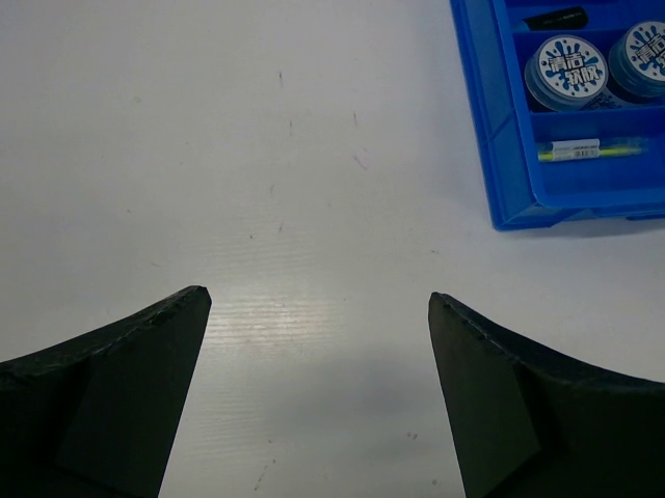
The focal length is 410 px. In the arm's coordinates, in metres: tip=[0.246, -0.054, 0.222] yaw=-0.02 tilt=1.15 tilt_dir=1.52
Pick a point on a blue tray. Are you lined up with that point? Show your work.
Blue tray: at (532, 194)
Where the gripper would land, going straight down: (311, 336)
Gap right in the picture ≈ 0.166 m
Gap up in the picture ≈ 0.102 m
Picture right, in the arm's axes = (cos(yaw), sin(yaw)) = (cos(-0.02), sin(-0.02)) = (1.000, -0.020)
Picture up, in the arm's axes = (-sin(yaw), cos(yaw)) = (0.020, 1.000)
Move = gap right × picture right + gap up × picture up = 0.166 × (1.000, -0.020) + 0.102 × (0.020, 1.000) = (0.168, 0.099) m
Target = tip + move = (0.246, -0.054) + (0.168, 0.099) = (0.414, 0.045) m
Length of the move = √(0.168² + 0.099²) = 0.195 m
Lined up (within 0.02 m)? 0.195 ≥ 0.02, so no
